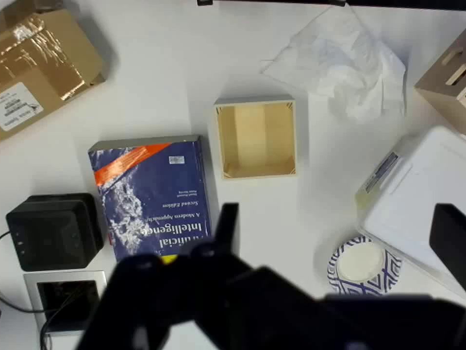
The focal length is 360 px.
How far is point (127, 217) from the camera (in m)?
0.639
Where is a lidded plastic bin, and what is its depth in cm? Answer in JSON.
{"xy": [458, 189], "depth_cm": 56.9}
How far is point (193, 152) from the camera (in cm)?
61.0
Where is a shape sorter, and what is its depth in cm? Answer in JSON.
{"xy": [458, 97], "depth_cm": 50.5}
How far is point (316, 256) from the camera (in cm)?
74.2
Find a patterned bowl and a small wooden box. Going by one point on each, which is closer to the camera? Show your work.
Patterned bowl: at (362, 267), depth: about 73.6 cm
Small wooden box: at (258, 141), depth: about 65.2 cm
Comparison: 65.2 < 73.6
Closer to the camera: small wooden box
